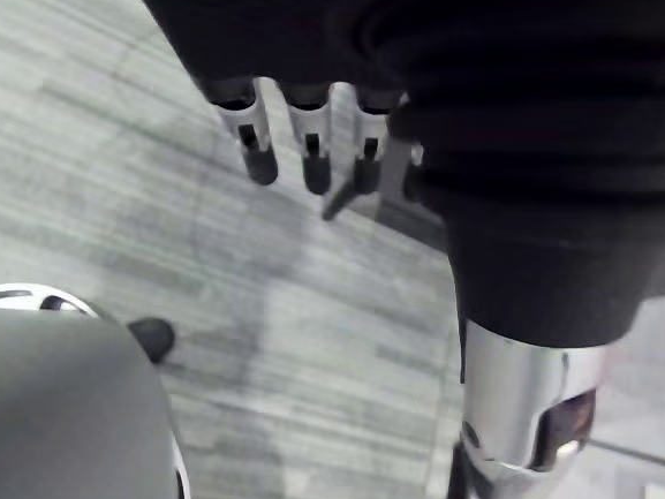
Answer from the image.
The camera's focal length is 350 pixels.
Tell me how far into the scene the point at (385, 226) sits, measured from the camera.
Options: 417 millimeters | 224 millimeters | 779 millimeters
779 millimeters
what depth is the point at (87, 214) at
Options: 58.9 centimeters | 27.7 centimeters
58.9 centimeters
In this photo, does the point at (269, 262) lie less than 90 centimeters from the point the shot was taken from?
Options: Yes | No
Yes
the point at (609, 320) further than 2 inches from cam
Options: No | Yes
Yes
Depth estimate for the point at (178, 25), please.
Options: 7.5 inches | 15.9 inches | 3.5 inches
3.5 inches
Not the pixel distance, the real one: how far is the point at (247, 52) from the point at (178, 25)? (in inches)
0.7 inches
